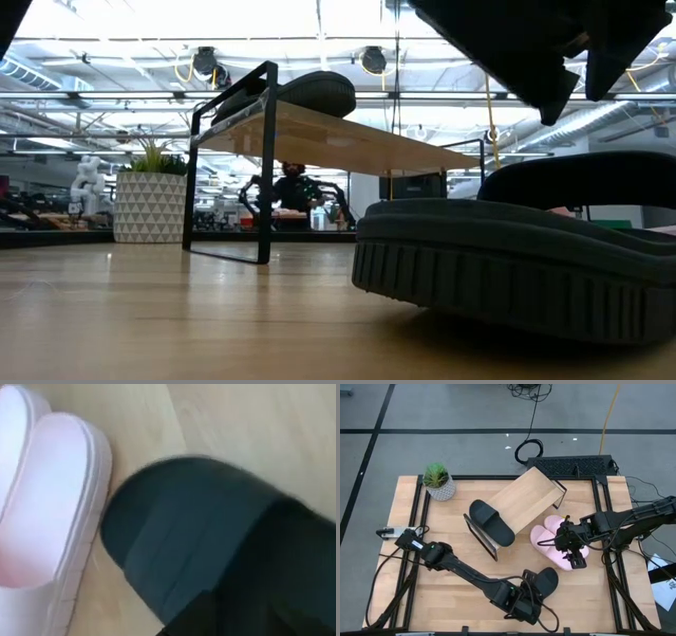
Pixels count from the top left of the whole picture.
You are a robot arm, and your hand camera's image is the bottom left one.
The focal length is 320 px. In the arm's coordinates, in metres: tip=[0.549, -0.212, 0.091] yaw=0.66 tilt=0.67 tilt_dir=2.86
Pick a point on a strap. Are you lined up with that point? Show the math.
Strap: at (189, 520)
Going straight down, the gripper lands at: (294, 608)
Gap right in the picture ≈ -0.041 m
Gap up in the picture ≈ 0.045 m
Picture right, in the arm's axes = (cos(yaw), sin(yaw)) = (cos(0.66), sin(0.66)) = (0.790, 0.613)
Picture up, in the arm's axes = (-sin(yaw), cos(yaw)) = (-0.613, 0.790)
Move = gap right × picture right + gap up × picture up = -0.041 × (0.790, 0.613) + 0.045 × (-0.613, 0.790) = (-0.060, 0.010) m
Target = tip + move = (0.549, -0.212) + (-0.060, 0.010) = (0.489, -0.202) m
Distance to move = √((-0.060)² + 0.010²) = 0.061 m
Lined up (within 0.02 m)? 0.061 ≥ 0.02, so no
